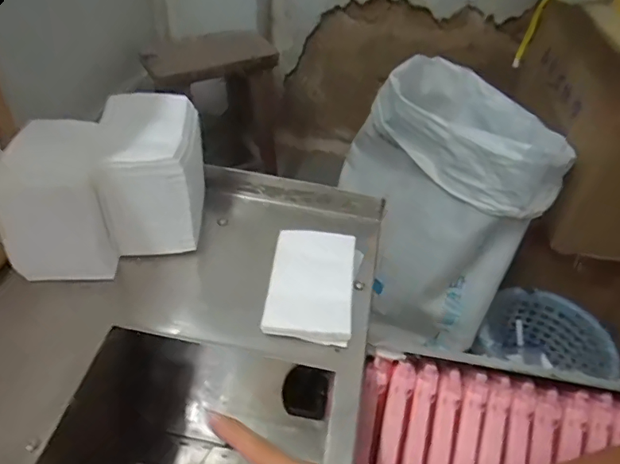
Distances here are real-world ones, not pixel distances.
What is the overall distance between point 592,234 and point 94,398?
3.011 ft

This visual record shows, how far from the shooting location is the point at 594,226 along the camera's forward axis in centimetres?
93.7

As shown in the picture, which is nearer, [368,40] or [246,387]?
[246,387]

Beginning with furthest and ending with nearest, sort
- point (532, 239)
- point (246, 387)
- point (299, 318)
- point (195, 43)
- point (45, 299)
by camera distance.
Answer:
point (195, 43) → point (532, 239) → point (246, 387) → point (45, 299) → point (299, 318)

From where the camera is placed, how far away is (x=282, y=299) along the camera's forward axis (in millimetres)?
389

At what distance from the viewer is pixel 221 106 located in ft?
4.916

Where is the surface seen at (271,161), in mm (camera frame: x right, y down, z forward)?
(-116, -212, 1492)

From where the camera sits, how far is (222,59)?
4.331 feet

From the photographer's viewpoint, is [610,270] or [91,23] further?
[91,23]

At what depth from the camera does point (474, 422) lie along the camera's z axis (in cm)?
40.4

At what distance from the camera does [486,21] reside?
138.8cm

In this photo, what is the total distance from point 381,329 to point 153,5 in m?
1.101

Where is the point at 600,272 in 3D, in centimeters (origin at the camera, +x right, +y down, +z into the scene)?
(59.5, 8.4, 101.5)

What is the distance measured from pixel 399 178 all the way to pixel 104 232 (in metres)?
0.601

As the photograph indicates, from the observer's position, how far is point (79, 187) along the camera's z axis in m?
0.362

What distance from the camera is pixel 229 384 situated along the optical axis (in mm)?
497

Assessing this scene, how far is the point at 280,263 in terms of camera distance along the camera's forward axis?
41.3 cm

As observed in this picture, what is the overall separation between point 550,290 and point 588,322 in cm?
10.0

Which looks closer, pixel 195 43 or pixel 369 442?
pixel 369 442

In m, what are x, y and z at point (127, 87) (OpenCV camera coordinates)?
(-0.527, -0.419, 1.431)

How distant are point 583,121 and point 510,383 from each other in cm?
60.3

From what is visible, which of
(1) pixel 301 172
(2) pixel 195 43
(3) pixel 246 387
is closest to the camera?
(3) pixel 246 387

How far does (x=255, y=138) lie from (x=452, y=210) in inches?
32.13
